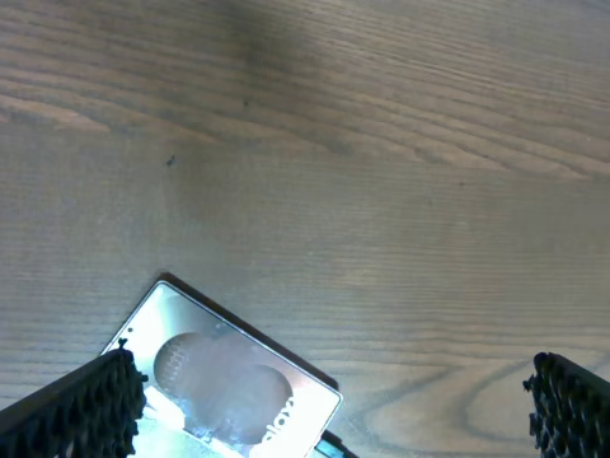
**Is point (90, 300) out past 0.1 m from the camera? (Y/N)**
Y

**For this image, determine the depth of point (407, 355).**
Approximately 0.342 m

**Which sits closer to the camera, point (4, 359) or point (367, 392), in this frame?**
Point (4, 359)

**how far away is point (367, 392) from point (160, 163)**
Approximately 0.239 m

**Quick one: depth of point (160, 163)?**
Approximately 0.311 m

